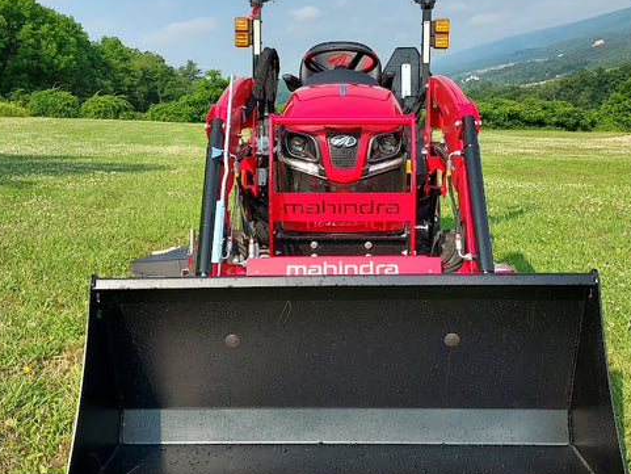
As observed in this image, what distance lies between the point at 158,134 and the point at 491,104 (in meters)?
37.3

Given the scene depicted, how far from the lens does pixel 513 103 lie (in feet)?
191

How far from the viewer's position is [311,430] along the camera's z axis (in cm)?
272

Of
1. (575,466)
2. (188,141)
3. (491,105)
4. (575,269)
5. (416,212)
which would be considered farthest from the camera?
(491,105)

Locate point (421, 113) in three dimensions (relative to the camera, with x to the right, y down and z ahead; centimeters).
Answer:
(74, -86, 460)

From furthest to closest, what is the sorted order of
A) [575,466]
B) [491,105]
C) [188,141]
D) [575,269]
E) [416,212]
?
[491,105]
[188,141]
[575,269]
[416,212]
[575,466]

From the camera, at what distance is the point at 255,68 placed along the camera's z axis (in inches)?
179

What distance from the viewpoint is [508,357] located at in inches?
107

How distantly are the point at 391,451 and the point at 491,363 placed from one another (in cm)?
53

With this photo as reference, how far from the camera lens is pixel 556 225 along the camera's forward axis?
780cm

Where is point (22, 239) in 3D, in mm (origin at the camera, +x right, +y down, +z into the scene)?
(-2626, 17, 5986)

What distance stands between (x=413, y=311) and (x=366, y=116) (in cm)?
148

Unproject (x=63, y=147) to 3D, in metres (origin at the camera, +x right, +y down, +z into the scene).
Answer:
(-7.94, -2.83, 20.83)

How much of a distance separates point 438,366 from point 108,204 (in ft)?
22.7

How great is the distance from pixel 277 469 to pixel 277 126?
2.02 meters

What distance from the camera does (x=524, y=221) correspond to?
8.02m

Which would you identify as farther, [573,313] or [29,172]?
[29,172]

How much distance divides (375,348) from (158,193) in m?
7.82

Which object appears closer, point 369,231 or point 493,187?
point 369,231

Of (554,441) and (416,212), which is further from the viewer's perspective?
(416,212)

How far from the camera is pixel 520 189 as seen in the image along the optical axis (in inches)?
455

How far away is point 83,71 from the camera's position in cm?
6485

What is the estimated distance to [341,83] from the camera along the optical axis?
4176mm
